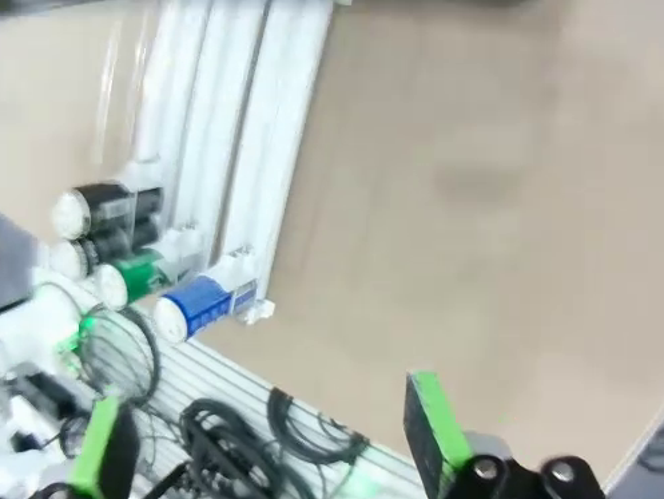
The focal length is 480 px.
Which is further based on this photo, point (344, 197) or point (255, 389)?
point (255, 389)

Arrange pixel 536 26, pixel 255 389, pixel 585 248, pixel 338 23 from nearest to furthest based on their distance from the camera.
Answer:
pixel 536 26, pixel 585 248, pixel 338 23, pixel 255 389

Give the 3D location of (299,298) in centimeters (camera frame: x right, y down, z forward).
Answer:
(-3.7, 5.7, 55.3)

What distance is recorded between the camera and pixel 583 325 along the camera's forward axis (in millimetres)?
431

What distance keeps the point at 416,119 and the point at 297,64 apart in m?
0.135

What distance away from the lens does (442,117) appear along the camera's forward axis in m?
0.441

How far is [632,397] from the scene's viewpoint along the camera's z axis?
1.385 ft

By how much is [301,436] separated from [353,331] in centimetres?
34.7

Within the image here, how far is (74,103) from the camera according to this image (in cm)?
62.4

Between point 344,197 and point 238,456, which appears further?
point 238,456

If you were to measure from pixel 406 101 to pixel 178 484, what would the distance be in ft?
3.004

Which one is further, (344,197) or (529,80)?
(344,197)

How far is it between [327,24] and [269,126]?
0.125 meters

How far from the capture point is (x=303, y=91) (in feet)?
1.574

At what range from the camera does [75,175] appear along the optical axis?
25.94 inches

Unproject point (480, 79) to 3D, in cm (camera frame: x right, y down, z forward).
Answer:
(13.8, -15.7, 41.8)

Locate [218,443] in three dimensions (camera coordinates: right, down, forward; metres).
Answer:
(-0.209, 0.361, 0.837)

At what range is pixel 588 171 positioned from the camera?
0.399 meters

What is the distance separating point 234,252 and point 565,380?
38.7 cm

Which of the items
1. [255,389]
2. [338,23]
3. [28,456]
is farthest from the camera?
[28,456]

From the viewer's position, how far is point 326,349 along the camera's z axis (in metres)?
0.556

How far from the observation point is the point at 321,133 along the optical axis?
491 mm

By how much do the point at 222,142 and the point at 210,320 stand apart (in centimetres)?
20.0
